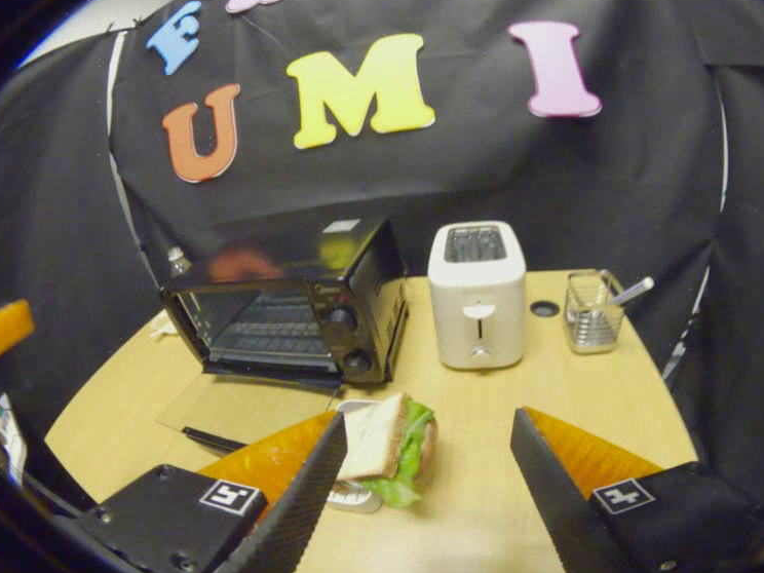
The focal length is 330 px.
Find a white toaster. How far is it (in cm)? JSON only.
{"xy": [471, 319], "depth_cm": 41.5}
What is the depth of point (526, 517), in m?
0.24
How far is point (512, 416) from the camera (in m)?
0.37
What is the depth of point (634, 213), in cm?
65.3
